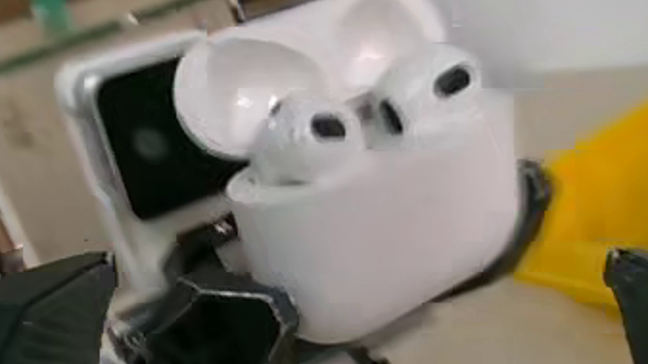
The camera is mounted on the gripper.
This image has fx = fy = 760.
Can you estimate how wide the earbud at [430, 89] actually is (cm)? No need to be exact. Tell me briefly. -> About 2 centimetres across.
